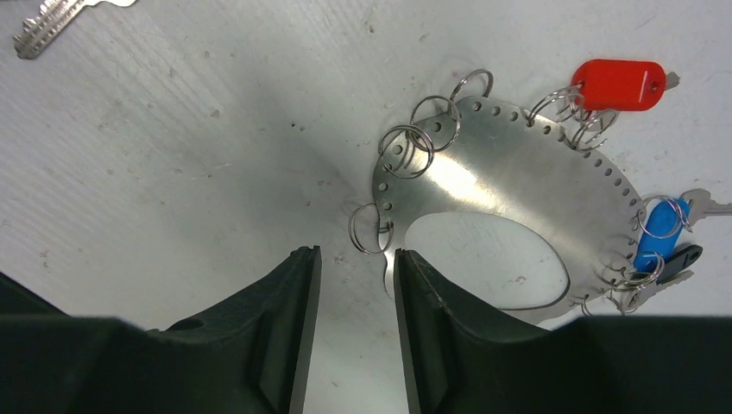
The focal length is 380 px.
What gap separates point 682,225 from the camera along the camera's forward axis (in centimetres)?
21.8

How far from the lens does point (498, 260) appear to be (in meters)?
0.201

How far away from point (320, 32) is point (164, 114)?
6.5cm

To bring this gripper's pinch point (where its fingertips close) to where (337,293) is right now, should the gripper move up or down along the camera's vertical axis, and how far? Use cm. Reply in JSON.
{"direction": "down", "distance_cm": 2.5}

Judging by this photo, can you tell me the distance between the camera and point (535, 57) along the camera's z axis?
15.9cm

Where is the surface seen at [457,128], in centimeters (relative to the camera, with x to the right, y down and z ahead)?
(4.1, -3.4, 16.3)

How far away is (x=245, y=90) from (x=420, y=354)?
11.0 centimetres

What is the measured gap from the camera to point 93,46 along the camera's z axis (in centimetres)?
12.3

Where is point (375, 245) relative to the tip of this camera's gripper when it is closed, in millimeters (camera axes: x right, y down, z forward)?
(9, 0, 30)

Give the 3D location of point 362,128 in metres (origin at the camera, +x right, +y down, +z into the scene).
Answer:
(-0.001, -0.032, 0.155)

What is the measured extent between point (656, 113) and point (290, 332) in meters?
0.203

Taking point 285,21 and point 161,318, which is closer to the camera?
point 285,21

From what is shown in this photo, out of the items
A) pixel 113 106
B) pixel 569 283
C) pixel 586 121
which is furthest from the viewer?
pixel 569 283

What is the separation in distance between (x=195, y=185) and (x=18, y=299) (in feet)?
0.289

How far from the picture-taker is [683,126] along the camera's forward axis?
19.1cm

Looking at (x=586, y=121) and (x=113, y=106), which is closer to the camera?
(x=113, y=106)

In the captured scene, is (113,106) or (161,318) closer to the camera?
(113,106)

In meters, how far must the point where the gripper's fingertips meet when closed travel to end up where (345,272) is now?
0.036

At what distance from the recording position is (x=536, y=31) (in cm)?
15.4

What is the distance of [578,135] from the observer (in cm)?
17.9

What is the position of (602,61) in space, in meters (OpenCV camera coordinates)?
(0.106, -0.064, 0.164)

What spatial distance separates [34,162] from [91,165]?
1.8cm

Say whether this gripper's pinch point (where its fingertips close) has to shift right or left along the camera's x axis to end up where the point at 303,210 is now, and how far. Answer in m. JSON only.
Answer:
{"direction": "left", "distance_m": 0.023}

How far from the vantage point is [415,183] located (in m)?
0.170

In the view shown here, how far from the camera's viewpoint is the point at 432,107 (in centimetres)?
15.8

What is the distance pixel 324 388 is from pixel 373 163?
0.135 metres

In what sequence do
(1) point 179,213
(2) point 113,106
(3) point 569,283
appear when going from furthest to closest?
(3) point 569,283 → (1) point 179,213 → (2) point 113,106
